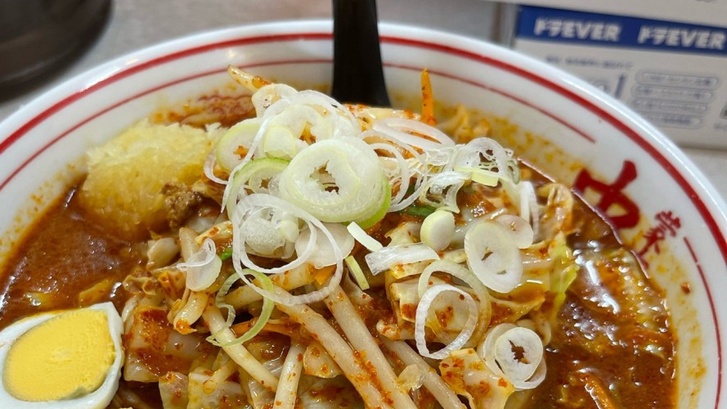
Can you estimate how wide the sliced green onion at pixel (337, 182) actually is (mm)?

About 29 millimetres across.

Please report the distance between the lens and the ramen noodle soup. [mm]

The depth is 318 millimetres.

